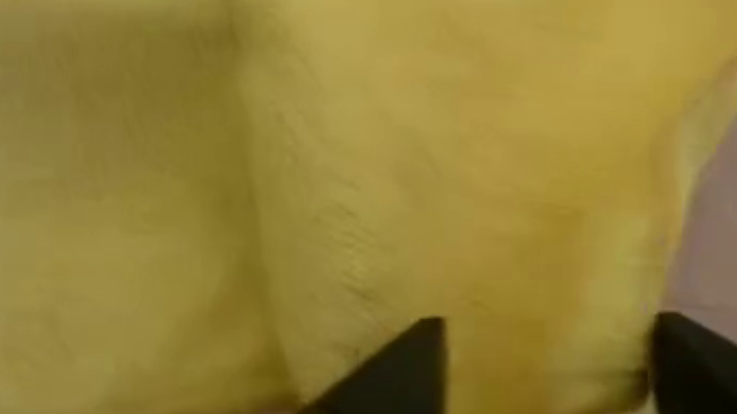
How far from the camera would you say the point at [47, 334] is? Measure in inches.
4.8
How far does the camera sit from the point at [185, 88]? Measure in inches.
5.7
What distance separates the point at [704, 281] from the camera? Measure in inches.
5.9
